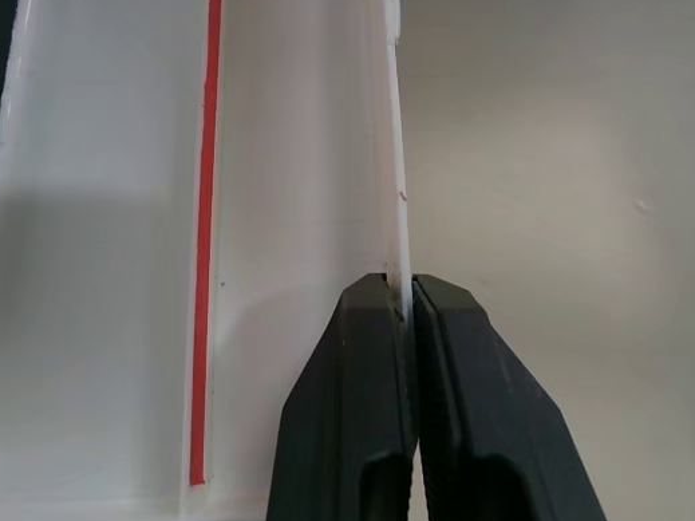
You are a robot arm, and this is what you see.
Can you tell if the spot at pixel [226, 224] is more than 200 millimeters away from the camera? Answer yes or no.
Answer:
No
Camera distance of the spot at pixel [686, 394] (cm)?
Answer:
~11 centimeters
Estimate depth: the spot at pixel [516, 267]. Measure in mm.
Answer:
~120 millimeters
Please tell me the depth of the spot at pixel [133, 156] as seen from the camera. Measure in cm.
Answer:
~12 centimeters
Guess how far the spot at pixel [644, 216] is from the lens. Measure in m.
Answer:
~0.13 meters
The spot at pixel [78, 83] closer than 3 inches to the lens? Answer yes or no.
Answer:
No
